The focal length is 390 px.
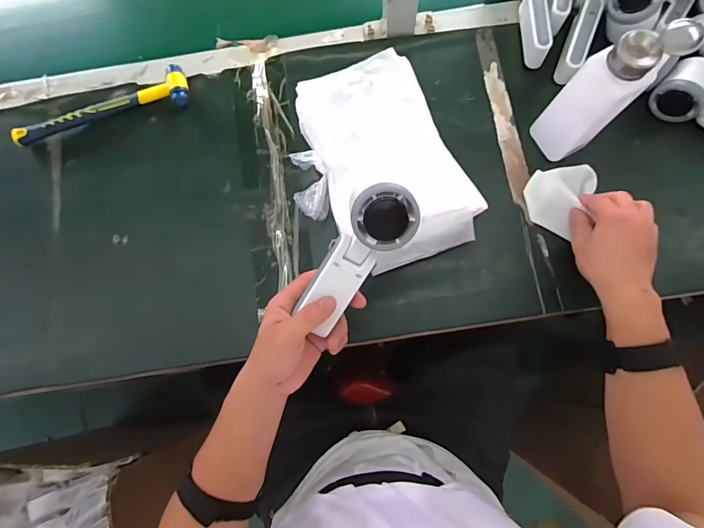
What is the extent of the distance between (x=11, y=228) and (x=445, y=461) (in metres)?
0.68

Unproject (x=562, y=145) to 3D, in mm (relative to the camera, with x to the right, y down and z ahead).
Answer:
(257, -145, 480)

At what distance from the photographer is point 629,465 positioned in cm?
38.4

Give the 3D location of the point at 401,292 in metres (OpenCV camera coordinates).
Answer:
(0.061, 0.035, 0.482)

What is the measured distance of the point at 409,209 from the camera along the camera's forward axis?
1.074 feet

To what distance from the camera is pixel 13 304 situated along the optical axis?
0.51 meters

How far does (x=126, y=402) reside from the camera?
120.8 centimetres

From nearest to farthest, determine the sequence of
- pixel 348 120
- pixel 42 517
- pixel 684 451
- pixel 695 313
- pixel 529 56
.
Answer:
1. pixel 684 451
2. pixel 348 120
3. pixel 529 56
4. pixel 42 517
5. pixel 695 313

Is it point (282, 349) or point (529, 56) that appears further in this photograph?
point (529, 56)

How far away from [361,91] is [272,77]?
5.75 inches

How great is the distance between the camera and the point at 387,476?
50.9 centimetres

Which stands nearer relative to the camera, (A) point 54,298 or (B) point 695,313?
(A) point 54,298

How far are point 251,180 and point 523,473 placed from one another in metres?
1.18

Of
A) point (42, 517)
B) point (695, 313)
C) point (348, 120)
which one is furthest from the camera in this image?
point (695, 313)

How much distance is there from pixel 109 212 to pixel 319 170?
1.041ft

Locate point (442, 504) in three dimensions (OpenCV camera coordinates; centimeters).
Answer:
(9.7, 25.7, 41.9)

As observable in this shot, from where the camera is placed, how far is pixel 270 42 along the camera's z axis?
1.872ft

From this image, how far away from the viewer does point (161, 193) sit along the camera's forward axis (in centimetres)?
59.0

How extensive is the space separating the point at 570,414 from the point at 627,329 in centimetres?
51.5

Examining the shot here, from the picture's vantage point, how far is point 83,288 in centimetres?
53.9

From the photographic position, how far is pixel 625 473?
0.39 metres

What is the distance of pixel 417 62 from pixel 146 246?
1.559 feet

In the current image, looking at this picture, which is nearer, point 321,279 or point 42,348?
point 321,279
